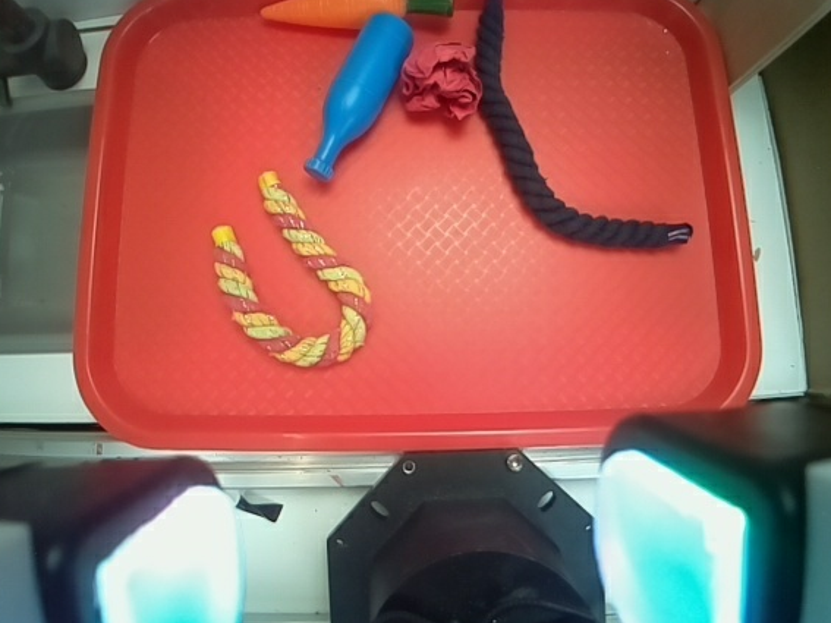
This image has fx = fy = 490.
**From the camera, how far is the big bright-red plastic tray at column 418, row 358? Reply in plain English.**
Looks like 283 mm.

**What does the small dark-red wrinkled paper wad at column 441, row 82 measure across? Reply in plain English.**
Maybe 46 mm.

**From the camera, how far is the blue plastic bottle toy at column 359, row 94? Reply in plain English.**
It's roughly 277 mm from the lens.

